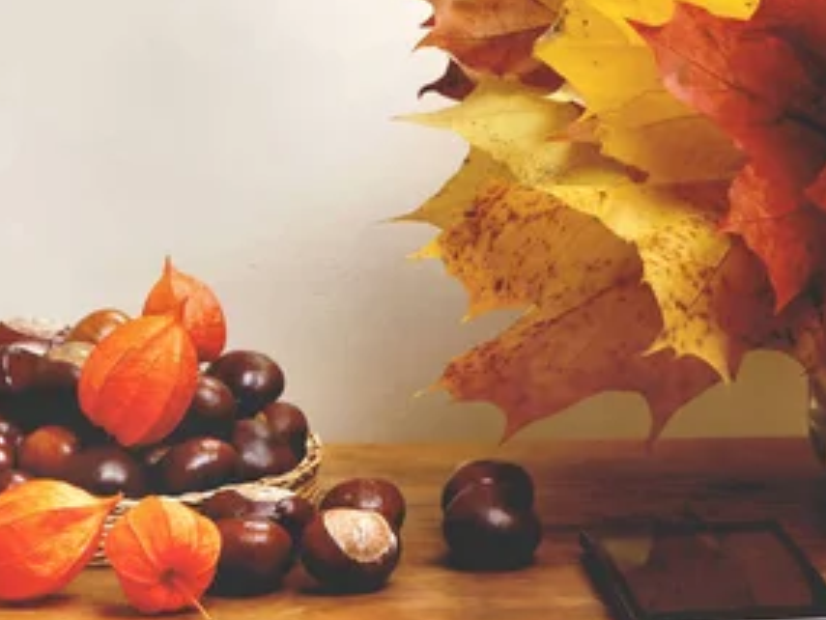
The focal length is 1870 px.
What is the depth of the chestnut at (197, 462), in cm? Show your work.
Opposite edges: (156, 470), (239, 459)
Actual size ≈ 4.4 cm
Size in the image = √((239 − 156)² + (470 − 459)²) = 84 px
Depth = focal length × actual size / size in the image = 1870 × 4.4 / 84 = 98.0 cm
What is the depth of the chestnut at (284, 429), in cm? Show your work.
Opposite edges: (259, 413), (304, 454)
Actual size ≈ 3.4 cm
Size in the image = √((304 − 259)² + (454 − 413)²) = 61 px
Depth = focal length × actual size / size in the image = 1870 × 3.4 / 61 = 104.2 cm
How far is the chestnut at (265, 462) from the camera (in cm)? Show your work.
Opposite edges: (238, 462), (302, 454)
Actual size ≈ 3.5 cm
Size in the image = √((302 − 238)² + (462 − 454)²) = 64 px
Depth = focal length × actual size / size in the image = 1870 × 3.5 / 64 = 102.3 cm
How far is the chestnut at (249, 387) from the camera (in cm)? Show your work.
Opposite edges: (225, 352), (269, 405)
Actual size ≈ 3.9 cm
Size in the image = √((269 − 225)² + (405 − 352)²) = 69 px
Depth = focal length × actual size / size in the image = 1870 × 3.9 / 69 = 105.7 cm
